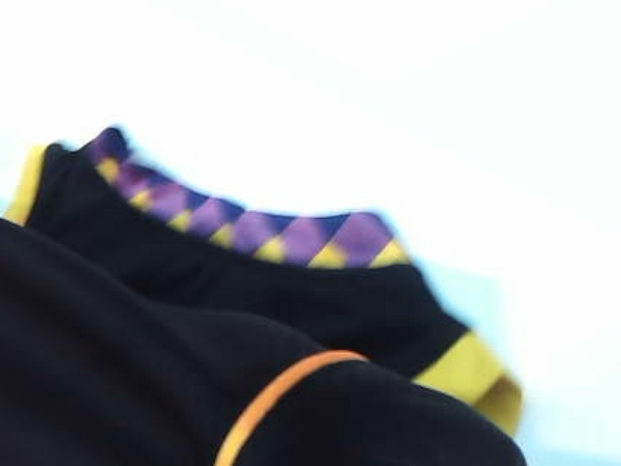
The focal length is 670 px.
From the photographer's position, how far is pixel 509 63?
0.852ft

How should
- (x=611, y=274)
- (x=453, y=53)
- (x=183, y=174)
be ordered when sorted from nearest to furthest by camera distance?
(x=611, y=274) < (x=453, y=53) < (x=183, y=174)

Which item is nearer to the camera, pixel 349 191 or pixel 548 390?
pixel 548 390

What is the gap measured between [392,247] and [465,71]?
7.7 cm

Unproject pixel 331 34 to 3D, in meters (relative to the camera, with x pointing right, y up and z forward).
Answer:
(0.010, 0.090, 0.306)

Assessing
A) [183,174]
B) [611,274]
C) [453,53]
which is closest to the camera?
[611,274]

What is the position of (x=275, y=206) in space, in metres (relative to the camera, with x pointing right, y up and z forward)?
(-0.015, 0.012, 0.297)

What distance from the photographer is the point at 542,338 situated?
23.0 centimetres

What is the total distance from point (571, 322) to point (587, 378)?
0.019 metres

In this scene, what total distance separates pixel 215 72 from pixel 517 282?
184mm

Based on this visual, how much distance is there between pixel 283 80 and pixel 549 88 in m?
0.121

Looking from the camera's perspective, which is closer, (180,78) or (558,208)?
(558,208)

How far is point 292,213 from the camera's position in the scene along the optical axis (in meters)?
0.291

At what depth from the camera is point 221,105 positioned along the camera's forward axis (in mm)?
329

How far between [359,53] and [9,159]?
0.230 meters

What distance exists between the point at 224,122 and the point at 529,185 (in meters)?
0.151

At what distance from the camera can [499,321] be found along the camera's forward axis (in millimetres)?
238

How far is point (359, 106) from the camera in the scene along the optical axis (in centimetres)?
28.9

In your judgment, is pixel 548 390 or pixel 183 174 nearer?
pixel 548 390

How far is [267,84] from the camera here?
1.041 ft

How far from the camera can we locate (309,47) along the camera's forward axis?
0.310 meters

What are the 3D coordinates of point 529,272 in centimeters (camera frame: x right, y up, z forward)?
(7.8, -1.4, 23.7)

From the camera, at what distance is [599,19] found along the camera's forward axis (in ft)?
0.815
